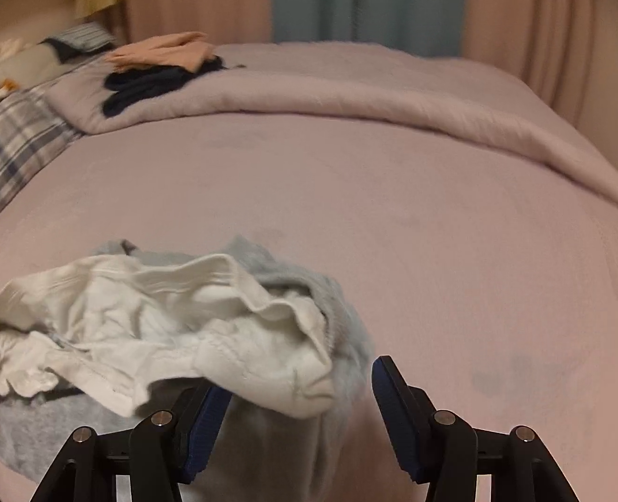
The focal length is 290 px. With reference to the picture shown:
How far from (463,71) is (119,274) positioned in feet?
3.685

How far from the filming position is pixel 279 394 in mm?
117

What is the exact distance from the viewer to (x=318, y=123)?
1.666ft

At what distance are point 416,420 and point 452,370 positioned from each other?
13.9 centimetres

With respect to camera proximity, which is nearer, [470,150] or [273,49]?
[470,150]

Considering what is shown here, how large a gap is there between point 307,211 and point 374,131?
10.53 inches

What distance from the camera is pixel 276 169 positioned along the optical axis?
0.387 m

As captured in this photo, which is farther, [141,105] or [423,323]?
[141,105]

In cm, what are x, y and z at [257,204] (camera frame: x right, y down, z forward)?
(-5.8, -5.4, 32.4)

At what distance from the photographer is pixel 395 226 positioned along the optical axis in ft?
0.978

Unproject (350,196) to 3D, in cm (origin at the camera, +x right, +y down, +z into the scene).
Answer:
(4.8, -6.5, 33.7)

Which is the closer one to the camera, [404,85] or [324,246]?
[324,246]

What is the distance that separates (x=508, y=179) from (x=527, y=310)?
281mm

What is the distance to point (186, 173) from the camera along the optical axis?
393 millimetres

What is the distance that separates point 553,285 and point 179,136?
65.6cm

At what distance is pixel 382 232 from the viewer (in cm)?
29.0

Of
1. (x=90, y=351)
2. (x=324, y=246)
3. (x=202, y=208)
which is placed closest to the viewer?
(x=90, y=351)

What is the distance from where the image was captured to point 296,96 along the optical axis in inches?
20.38

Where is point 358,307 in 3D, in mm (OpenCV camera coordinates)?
(39, 44, 224)

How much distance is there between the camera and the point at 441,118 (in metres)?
0.471

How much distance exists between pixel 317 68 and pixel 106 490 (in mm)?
842

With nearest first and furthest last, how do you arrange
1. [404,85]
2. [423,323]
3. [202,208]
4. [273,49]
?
[423,323] < [202,208] < [404,85] < [273,49]

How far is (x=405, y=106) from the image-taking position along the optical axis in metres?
0.478
